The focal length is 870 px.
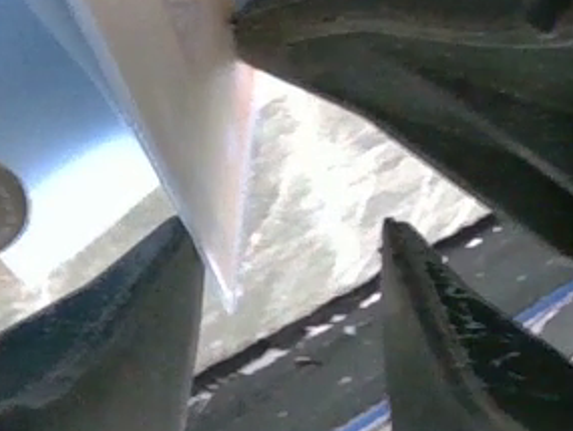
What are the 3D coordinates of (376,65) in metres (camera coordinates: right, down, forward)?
(0.016, -0.026, 0.147)

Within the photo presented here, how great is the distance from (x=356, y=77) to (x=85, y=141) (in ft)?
0.164

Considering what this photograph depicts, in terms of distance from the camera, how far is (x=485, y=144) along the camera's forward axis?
15.5 cm

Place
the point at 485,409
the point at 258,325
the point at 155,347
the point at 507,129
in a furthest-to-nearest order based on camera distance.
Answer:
1. the point at 258,325
2. the point at 507,129
3. the point at 155,347
4. the point at 485,409

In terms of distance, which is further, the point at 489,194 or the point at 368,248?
the point at 368,248

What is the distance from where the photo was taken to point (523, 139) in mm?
135

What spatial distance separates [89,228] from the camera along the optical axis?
0.554 ft

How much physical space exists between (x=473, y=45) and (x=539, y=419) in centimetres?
6.3

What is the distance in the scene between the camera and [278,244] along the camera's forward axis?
230 mm

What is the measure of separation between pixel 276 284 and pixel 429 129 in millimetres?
94

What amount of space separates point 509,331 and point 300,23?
0.073 meters

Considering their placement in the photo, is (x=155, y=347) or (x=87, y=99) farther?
(x=87, y=99)

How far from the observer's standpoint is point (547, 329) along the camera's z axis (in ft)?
1.173

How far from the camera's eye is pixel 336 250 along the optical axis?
0.247 m

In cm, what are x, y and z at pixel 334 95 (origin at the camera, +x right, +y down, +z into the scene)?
(0.9, -2.3, 16.3)

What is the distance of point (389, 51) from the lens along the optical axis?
14.1cm

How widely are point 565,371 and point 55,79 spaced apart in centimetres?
9.8

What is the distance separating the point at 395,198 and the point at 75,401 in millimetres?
181

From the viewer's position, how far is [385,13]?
0.426 feet

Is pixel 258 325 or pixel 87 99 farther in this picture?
pixel 258 325

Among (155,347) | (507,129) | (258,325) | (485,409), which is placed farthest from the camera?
(258,325)

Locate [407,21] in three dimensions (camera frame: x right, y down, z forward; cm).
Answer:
(1.8, -2.9, 12.6)

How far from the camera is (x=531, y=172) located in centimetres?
15.2
